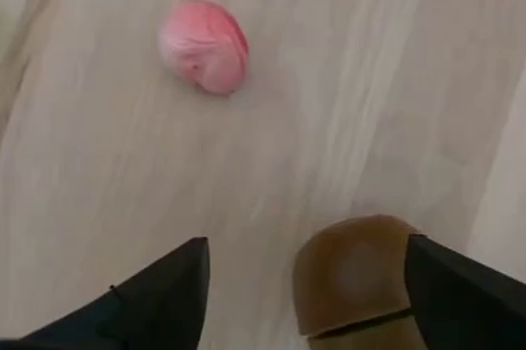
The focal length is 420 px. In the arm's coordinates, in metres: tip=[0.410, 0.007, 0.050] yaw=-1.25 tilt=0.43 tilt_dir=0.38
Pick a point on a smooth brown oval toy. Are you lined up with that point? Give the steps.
Smooth brown oval toy: pixel (357, 323)
Where the gripper would land: (293, 239)
Gap right in the picture ~ 0.017 m
Gap up in the picture ~ -0.022 m
Picture right, in the arm's axes = (cos(yaw), sin(yaw)) = (cos(-1.25), sin(-1.25)) = (0.315, -0.949)
Picture up, in the arm's axes = (-sin(yaw), cos(yaw)) = (0.949, 0.315)
Move = gap right * picture right + gap up * picture up = 0.017 * (0.315, -0.949) + (-0.022) * (0.949, 0.315) = (-0.016, -0.023) m
Goal = tip + move = (0.410, 0.007) + (-0.016, -0.023) = (0.394, -0.016) m
Distance to move = sqrt((-0.016)**2 + (-0.023)**2) = 0.028 m
Lined up (within 0.02 m)? 0.028 >= 0.02, so no
